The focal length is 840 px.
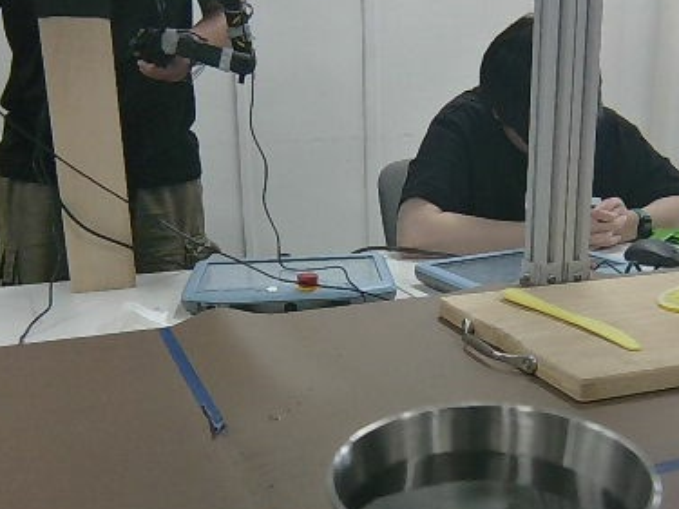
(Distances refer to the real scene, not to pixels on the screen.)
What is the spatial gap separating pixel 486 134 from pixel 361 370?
1003 millimetres

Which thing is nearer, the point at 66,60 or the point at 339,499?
the point at 339,499

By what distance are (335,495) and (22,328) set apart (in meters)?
0.997

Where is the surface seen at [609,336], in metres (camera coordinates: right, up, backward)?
(0.207, -0.062, -0.629)

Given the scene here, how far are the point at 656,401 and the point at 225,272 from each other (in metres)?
0.841

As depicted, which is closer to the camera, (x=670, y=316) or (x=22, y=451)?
(x=22, y=451)

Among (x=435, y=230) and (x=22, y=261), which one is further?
(x=22, y=261)

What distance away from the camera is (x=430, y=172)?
153.9cm

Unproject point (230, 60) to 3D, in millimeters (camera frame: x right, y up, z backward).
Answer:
(-169, 304, -1384)

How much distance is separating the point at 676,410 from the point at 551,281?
0.318 meters

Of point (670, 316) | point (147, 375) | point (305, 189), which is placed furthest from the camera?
point (305, 189)

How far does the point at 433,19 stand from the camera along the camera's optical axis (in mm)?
2822

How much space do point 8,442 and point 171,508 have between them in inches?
5.72

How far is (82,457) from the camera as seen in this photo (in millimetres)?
500

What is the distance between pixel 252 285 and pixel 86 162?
0.312 metres

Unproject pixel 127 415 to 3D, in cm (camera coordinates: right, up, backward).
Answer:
(-13.8, -10.6, -56.0)

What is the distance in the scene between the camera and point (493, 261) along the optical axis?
51.67 inches

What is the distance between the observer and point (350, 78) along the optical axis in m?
2.762

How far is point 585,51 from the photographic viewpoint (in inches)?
31.99

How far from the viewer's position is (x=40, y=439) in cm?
52.9

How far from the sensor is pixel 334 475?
231mm

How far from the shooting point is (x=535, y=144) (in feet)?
2.730

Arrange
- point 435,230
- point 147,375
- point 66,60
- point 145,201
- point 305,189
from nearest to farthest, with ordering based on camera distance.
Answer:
point 147,375
point 66,60
point 435,230
point 145,201
point 305,189
